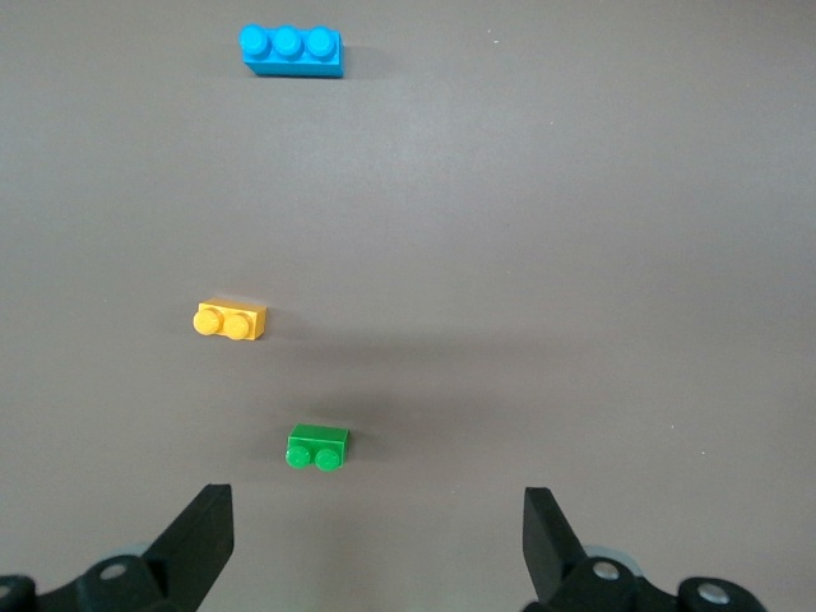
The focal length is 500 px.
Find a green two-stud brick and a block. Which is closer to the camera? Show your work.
Green two-stud brick: pixel (319, 445), depth ≈ 54.3 cm
Block: pixel (282, 51), depth ≈ 46.6 cm
Depths: 46.6 < 54.3
Answer: block
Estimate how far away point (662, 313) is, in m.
0.57
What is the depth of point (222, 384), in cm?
57.3
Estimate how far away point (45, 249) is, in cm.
54.2
